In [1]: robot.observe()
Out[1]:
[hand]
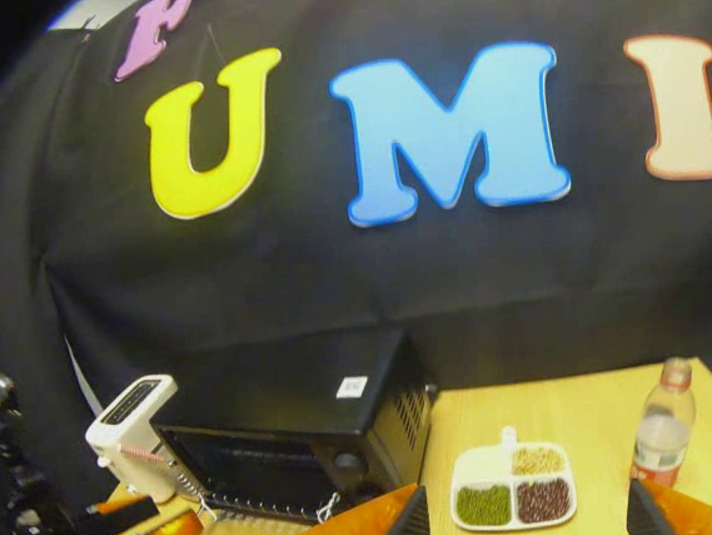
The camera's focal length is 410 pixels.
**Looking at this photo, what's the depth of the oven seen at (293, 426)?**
40.4 centimetres

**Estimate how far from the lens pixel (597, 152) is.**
50.4 centimetres

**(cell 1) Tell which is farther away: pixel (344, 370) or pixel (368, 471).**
pixel (344, 370)

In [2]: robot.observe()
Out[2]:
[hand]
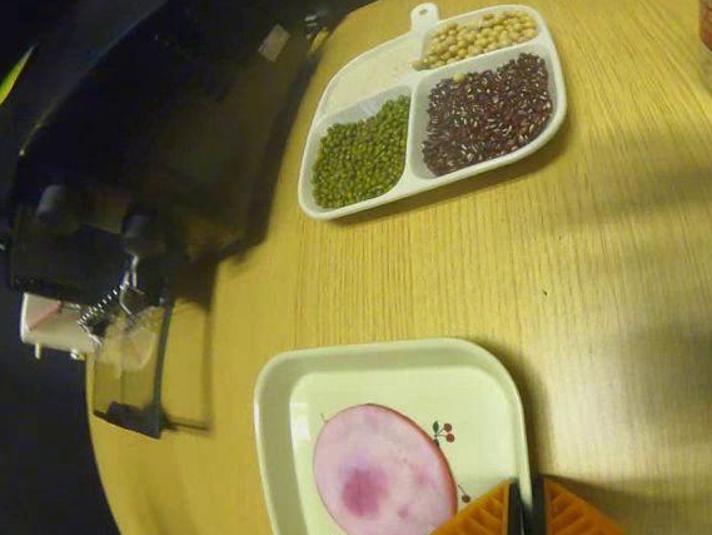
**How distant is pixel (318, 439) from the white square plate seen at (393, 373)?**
6.1 centimetres

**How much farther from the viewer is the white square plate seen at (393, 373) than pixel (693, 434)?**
8.5 centimetres

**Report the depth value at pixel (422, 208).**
18.9 centimetres

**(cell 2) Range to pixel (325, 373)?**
19.5 centimetres

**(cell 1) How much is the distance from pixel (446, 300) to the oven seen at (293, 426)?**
34.2 centimetres

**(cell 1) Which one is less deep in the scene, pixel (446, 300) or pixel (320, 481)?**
pixel (320, 481)

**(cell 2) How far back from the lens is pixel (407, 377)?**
16.2 centimetres

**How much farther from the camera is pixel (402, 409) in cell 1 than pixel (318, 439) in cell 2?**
29.3 centimetres

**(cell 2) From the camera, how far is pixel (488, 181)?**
17.0 centimetres

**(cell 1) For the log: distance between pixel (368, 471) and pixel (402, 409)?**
12.4 centimetres

